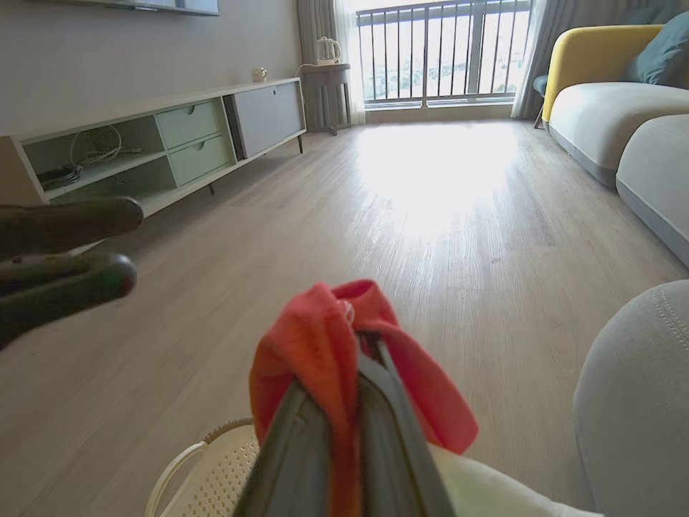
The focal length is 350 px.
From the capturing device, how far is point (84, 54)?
4.554 ft

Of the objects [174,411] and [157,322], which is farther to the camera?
[157,322]

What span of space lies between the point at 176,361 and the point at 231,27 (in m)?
2.242

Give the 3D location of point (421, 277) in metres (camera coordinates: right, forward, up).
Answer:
(0.235, 1.085, -0.058)

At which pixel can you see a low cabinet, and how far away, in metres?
[158,144], 1.406 metres

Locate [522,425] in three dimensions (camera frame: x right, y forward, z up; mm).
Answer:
(321, 637, -302)

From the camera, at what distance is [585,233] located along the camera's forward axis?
1.216 meters

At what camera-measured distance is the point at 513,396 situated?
0.690 metres

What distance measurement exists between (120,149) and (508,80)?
10.508ft

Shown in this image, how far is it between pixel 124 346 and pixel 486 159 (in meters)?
2.004

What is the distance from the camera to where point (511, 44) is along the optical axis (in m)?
3.048

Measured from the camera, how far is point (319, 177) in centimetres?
209.3

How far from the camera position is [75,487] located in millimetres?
608

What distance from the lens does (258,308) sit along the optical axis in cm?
102.3

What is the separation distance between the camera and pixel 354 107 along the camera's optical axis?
3380 mm

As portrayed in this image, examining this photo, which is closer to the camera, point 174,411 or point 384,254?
point 174,411

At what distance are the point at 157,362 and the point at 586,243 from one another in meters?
1.332

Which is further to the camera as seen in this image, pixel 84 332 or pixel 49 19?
pixel 49 19

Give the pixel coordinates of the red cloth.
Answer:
[314,345]
